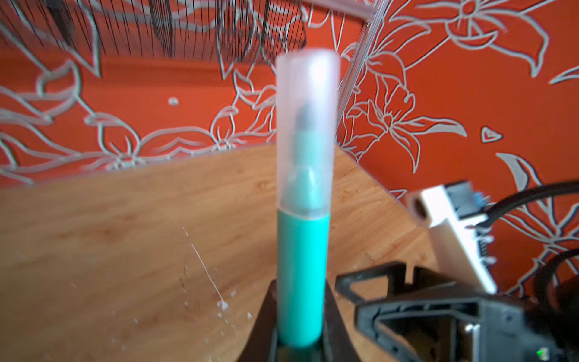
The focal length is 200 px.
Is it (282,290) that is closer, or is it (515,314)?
(282,290)

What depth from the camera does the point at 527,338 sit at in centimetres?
13.2

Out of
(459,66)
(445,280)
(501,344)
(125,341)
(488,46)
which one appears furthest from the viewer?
(459,66)

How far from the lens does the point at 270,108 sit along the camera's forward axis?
64.8cm

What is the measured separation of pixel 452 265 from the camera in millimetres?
175

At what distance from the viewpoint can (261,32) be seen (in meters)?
0.488

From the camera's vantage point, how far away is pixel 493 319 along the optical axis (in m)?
0.127

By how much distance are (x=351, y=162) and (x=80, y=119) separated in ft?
2.326

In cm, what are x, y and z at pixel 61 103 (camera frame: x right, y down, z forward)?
(-43.2, -12.0, 37.5)

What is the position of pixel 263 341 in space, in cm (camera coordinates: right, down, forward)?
(-1.0, 5.0, 6.5)

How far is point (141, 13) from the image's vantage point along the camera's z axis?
1.174 ft

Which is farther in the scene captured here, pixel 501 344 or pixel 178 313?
pixel 178 313

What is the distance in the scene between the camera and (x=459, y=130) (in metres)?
0.536

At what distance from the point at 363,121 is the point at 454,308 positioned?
698mm

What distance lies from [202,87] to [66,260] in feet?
1.295

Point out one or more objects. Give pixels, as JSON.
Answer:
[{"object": "green pen", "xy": [302, 275]}]

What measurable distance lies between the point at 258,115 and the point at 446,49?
53.2 cm

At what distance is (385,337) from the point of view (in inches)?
5.43
